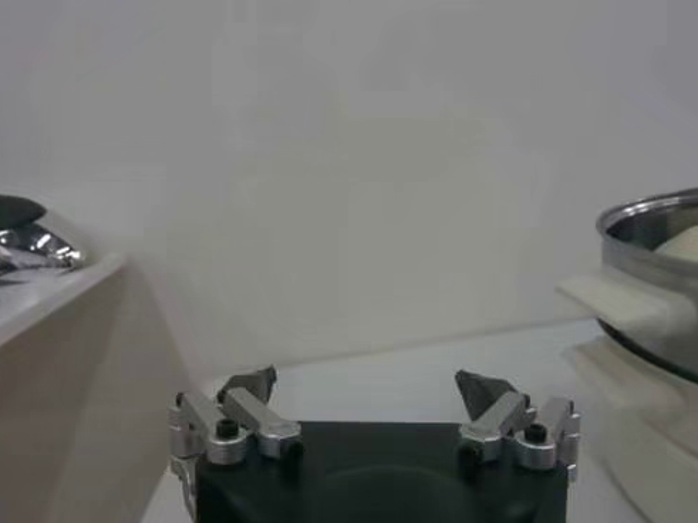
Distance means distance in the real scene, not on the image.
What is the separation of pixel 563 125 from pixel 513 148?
0.07 m

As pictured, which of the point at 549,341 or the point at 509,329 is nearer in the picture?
the point at 549,341

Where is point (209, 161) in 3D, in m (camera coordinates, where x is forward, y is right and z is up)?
(0.615, -0.183, 0.131)

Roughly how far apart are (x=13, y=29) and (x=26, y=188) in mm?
193

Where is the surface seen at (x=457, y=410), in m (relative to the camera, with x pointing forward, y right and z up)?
(0.527, 0.122, -0.168)

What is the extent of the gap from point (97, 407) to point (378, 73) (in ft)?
2.08

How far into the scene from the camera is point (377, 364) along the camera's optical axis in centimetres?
65.2

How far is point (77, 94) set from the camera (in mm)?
588

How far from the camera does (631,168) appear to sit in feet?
2.06

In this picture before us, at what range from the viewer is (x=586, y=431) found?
1.512 ft

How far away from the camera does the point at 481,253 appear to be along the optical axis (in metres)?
0.66

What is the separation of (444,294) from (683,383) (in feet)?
1.30

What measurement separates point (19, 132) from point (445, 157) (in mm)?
554

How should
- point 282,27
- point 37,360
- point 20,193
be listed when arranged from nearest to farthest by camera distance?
point 282,27, point 20,193, point 37,360

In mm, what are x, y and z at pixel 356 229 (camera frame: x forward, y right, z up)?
(645, 10, 44)

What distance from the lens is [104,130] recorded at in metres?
0.60

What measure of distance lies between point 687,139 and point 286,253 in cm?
56.2

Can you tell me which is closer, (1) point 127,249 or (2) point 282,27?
(2) point 282,27

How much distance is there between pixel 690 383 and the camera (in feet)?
0.92

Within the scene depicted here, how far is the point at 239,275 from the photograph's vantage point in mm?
659

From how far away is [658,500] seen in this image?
33.2 centimetres

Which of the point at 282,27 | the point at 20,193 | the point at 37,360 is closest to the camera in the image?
the point at 282,27

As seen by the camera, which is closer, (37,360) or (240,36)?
(240,36)
